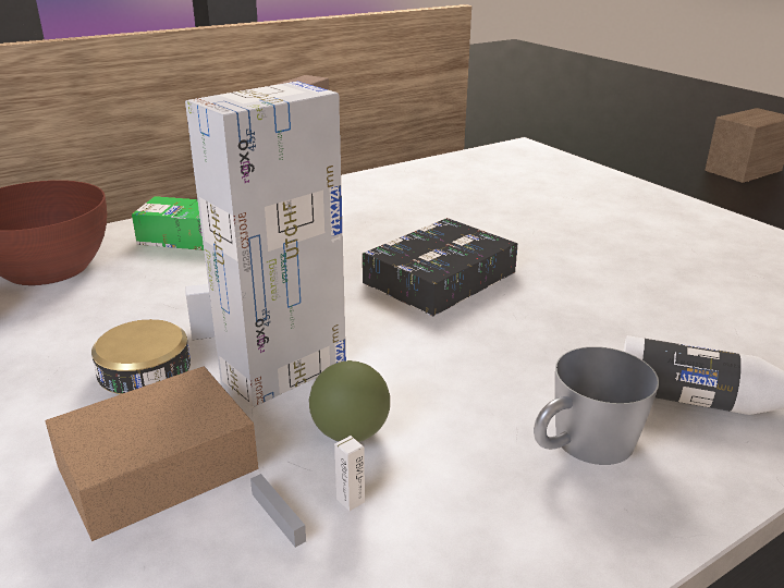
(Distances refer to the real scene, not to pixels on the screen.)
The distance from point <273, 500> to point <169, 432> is 9.4 cm.
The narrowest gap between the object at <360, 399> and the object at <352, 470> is 3.5 cm.
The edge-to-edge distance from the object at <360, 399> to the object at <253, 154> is 5.1 cm.
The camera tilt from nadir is 62°.
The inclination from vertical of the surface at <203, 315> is 0°.
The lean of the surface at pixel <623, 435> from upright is 7°.
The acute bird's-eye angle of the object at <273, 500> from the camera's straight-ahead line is 37°.
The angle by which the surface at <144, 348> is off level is 0°.
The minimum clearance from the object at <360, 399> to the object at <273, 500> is 6.0 cm.
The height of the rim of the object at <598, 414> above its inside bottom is 6.2 cm.
